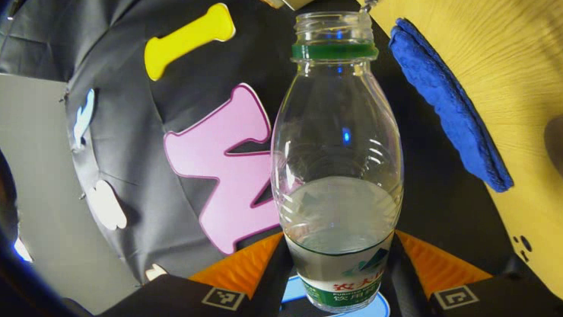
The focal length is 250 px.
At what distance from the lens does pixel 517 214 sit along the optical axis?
27.6 cm

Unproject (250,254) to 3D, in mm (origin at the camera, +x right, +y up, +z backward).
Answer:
(-19, -59, -124)

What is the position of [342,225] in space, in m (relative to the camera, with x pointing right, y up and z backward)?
(0.023, -0.032, -0.095)

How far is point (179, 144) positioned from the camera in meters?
0.63

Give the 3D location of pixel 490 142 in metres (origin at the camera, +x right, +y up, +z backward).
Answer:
(0.277, 0.013, -0.246)

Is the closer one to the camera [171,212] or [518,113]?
[518,113]

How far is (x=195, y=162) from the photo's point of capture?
1.988 feet

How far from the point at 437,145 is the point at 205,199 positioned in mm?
551

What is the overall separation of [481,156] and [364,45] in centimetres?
31.4

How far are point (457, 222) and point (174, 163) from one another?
0.71m

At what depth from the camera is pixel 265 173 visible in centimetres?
52.8

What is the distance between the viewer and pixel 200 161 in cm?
59.8

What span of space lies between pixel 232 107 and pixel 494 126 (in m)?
0.52

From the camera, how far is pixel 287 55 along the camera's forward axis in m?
0.53

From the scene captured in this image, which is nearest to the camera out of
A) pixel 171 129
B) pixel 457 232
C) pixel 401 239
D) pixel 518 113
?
pixel 401 239

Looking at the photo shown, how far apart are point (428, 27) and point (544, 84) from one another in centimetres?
19.6

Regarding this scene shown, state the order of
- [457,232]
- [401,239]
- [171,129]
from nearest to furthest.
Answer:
[401,239], [457,232], [171,129]

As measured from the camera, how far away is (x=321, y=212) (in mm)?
95

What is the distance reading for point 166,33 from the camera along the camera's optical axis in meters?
0.66

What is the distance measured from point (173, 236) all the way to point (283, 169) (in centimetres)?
71.4

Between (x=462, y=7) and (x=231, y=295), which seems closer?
(x=231, y=295)

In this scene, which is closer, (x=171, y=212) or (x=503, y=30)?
(x=503, y=30)

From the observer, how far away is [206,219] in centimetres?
60.4
